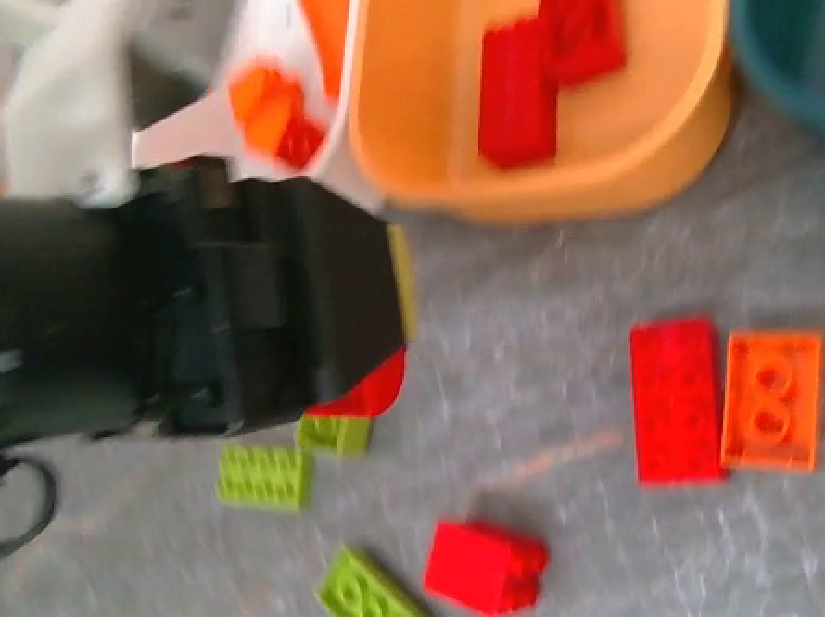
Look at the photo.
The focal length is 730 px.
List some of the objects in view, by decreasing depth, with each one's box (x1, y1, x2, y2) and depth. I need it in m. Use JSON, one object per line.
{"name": "green toy brick", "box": [217, 447, 313, 511], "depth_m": 0.402}
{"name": "orange toy brick", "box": [228, 61, 324, 169], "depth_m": 0.401}
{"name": "orange toy brick", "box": [721, 332, 825, 472], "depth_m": 0.261}

